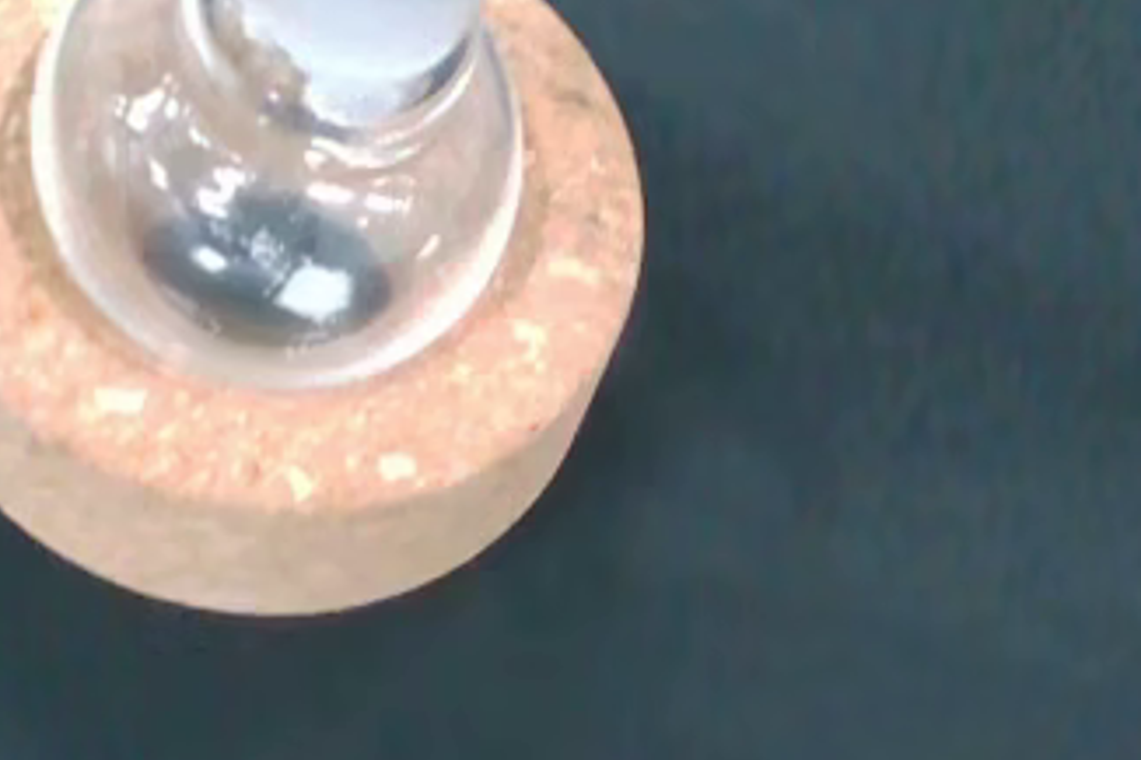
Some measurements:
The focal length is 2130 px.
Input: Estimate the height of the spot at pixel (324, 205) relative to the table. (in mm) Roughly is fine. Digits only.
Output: 43
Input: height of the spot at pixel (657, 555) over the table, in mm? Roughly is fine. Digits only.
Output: 0
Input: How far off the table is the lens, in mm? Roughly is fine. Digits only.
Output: 222
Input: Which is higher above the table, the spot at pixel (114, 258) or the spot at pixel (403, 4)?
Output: spot at pixel (403, 4)
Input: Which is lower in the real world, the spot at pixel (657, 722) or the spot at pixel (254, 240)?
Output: spot at pixel (657, 722)
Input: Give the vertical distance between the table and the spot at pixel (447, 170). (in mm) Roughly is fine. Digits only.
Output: 43
